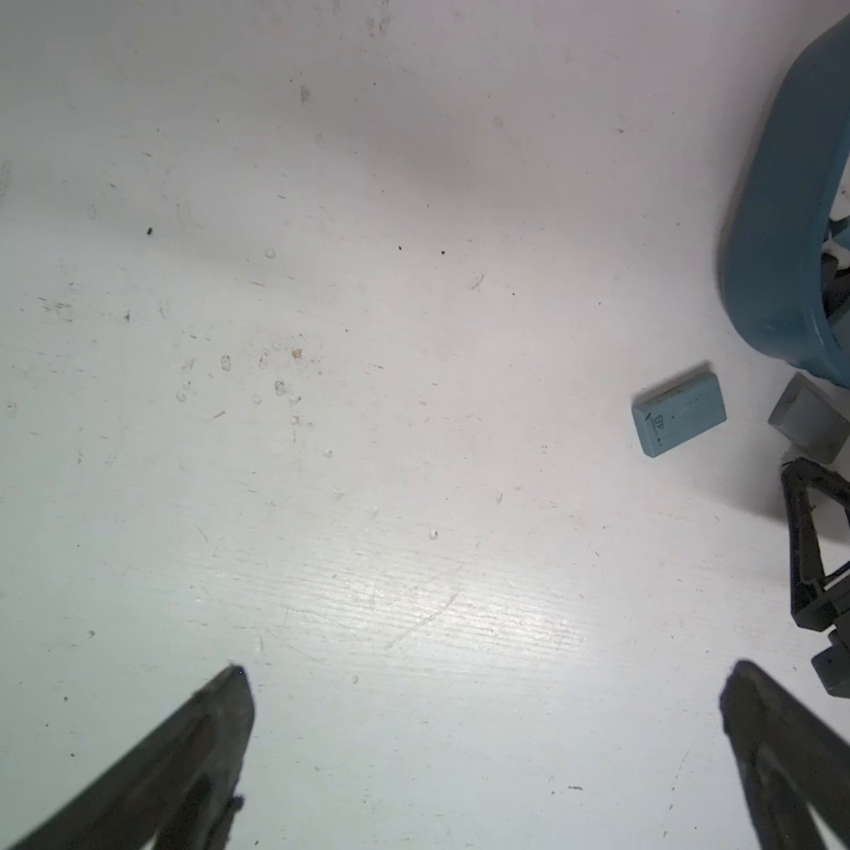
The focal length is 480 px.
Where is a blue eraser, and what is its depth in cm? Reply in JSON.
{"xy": [678, 412], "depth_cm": 23.5}
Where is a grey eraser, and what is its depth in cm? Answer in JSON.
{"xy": [809, 426], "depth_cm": 25.9}
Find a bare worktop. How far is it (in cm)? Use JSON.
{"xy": [334, 295], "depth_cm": 19.9}
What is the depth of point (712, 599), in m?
0.27
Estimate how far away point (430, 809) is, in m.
0.25
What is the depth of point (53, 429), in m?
0.18
